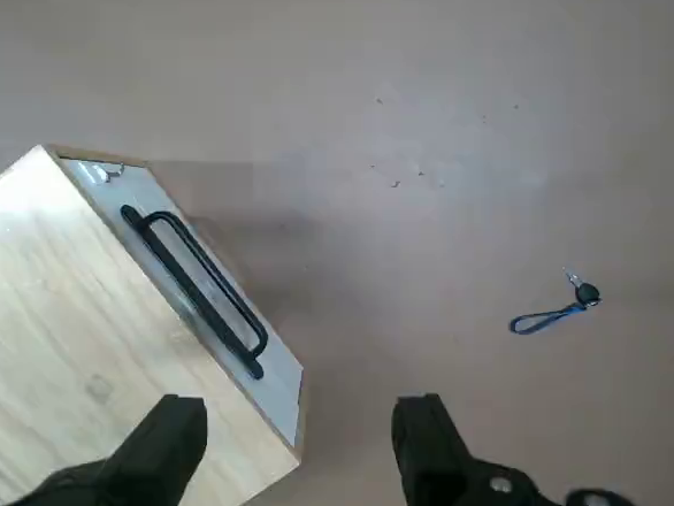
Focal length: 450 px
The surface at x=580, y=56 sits 55.1 centimetres from the camera.
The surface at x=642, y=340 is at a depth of 59.9 centimetres.
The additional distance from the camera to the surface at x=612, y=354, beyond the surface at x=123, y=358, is 22.9 centimetres.
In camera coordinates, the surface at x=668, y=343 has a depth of 60.0 centimetres.
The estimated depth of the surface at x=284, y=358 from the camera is 54.3 centimetres.
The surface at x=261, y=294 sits 58.3 centimetres from the camera.
